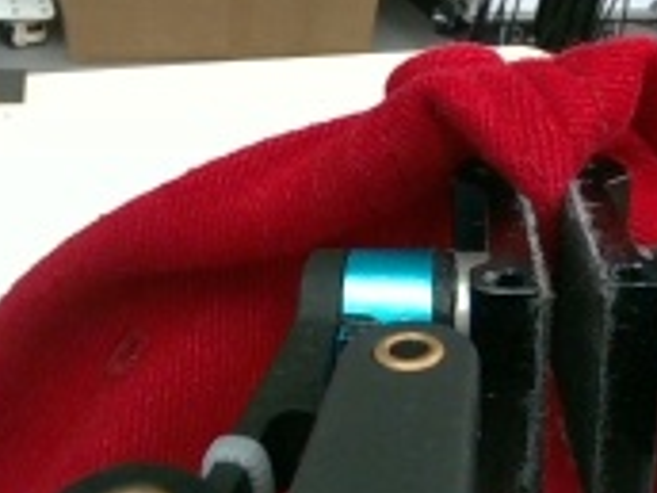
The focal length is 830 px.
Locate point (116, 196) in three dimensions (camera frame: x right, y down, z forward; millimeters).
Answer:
(-110, -27, 460)

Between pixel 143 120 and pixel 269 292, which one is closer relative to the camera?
pixel 269 292

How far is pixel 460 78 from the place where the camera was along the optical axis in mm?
98

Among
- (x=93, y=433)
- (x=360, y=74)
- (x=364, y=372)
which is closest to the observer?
(x=364, y=372)

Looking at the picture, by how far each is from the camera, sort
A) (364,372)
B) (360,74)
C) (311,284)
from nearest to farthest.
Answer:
(364,372)
(311,284)
(360,74)

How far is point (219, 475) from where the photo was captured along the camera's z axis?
6.2 centimetres

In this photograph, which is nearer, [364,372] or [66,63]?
[364,372]

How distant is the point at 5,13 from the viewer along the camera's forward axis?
1.898 meters

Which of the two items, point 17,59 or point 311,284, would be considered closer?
point 311,284

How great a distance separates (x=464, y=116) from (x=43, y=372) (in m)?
0.065

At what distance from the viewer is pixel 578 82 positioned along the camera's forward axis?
0.333 ft

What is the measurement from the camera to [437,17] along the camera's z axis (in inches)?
88.47

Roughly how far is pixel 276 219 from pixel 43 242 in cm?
34.4

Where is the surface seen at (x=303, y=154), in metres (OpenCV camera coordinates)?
(-0.003, -0.012, 0.107)

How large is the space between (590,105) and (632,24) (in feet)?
8.922

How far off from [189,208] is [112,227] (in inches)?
0.44

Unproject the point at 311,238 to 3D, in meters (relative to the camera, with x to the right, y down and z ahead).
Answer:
(-0.002, -0.001, 0.106)

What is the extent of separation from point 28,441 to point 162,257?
0.032 metres

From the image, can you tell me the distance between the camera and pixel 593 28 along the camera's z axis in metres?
1.425

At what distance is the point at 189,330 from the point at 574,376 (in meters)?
0.049

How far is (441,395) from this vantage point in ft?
0.208

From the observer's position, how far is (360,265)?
3.45 inches

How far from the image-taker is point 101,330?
11.6 cm
